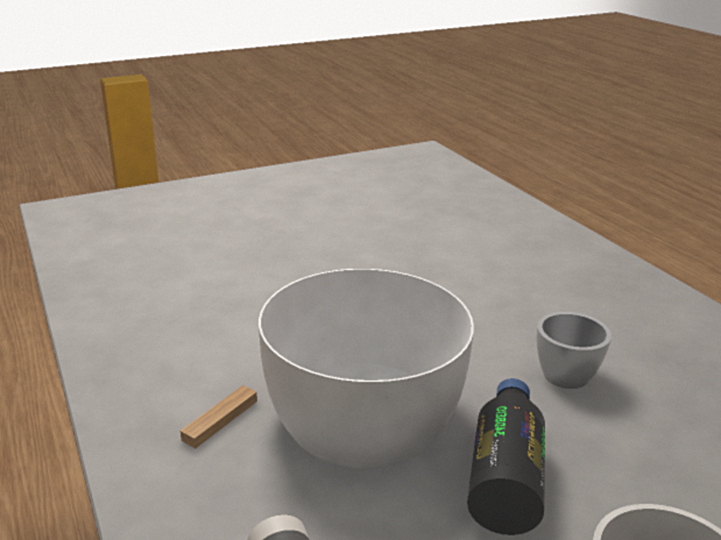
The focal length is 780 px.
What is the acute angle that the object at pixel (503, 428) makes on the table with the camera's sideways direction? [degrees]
78

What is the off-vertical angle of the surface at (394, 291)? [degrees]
1

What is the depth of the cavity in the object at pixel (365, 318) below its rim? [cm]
10.0

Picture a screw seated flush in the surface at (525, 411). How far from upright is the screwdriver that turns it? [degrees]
21

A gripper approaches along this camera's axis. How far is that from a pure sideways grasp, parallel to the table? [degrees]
28

